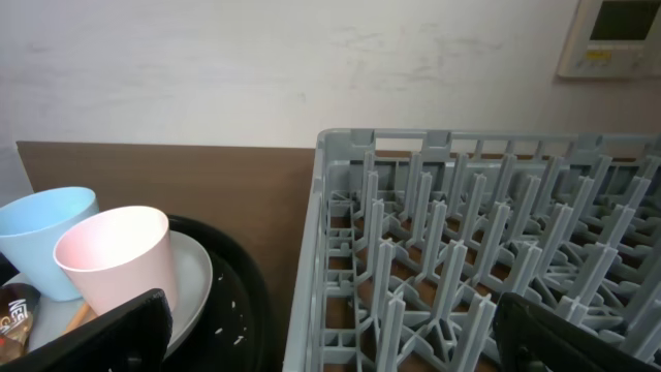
> Could you work out how far sideways the hand must move to line up with the pink cup at x=114, y=251? (in mm)
Something like 183 mm to the left.
> How big is the sideways gap from the hand to the pale plate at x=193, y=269, and which way? (in mm)
135 mm to the left or so.
> How much left-right adjustment before the fingers are lined up with the small light-blue cup at x=37, y=217? (in mm)
My estimate is 265 mm to the left.
> How far forward, along the gripper's axis, is the pale plate from the tips of the jaws? (in mm)
Close to 195 mm.
